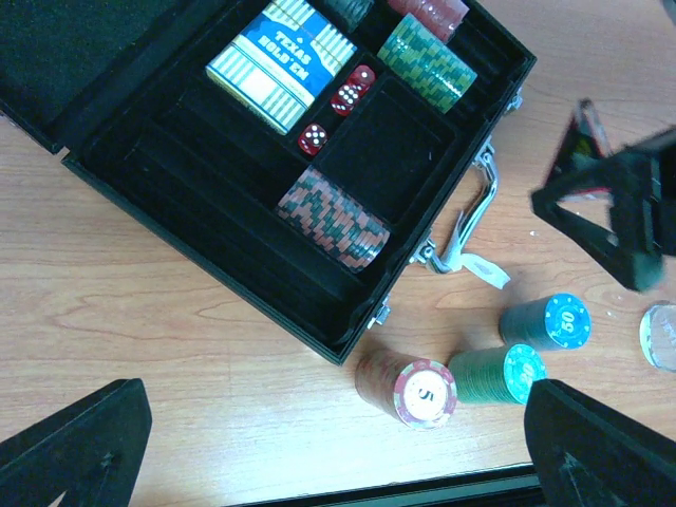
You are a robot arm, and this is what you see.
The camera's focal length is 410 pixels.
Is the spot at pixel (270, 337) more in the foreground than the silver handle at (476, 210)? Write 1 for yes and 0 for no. 1
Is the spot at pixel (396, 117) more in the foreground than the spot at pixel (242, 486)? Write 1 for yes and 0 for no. 0
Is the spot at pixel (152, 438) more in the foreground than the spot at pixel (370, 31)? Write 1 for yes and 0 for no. 1
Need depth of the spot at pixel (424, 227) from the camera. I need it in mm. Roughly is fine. 289 millimeters.
